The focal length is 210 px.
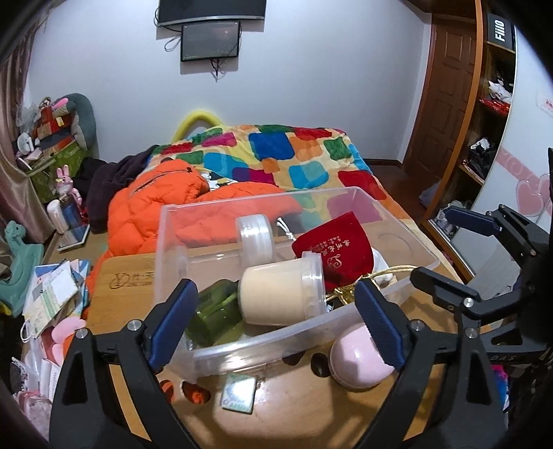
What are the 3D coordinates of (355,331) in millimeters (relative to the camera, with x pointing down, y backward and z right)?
(92, -155, 66)

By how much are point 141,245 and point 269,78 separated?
5.089 feet

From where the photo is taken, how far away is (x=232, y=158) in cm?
72.8

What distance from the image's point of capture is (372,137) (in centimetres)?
195.5

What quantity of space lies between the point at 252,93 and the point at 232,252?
60.25 inches

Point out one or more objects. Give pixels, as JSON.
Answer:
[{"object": "wooden desk", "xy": [311, 408]}]

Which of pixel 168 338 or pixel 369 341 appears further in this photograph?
pixel 369 341

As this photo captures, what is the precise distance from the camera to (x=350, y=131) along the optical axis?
6.054 ft

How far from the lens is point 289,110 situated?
1564 mm

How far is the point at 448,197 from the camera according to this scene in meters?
1.205

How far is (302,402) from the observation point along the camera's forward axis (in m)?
0.131

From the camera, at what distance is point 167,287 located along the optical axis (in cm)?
14.3

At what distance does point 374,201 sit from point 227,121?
1.540m

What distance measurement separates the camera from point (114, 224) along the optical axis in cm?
30.8

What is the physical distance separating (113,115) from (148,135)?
0.368 meters

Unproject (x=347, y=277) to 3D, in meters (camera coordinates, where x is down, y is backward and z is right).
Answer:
(0.050, -0.180, 0.064)

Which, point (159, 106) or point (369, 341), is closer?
point (369, 341)

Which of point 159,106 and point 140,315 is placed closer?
point 140,315
